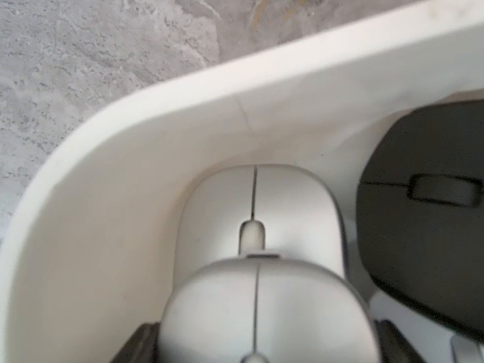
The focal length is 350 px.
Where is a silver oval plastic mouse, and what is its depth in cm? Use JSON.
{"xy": [269, 350], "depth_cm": 7.3}
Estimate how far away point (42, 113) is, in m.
0.146
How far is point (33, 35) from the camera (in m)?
0.148
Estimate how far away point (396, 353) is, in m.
0.076
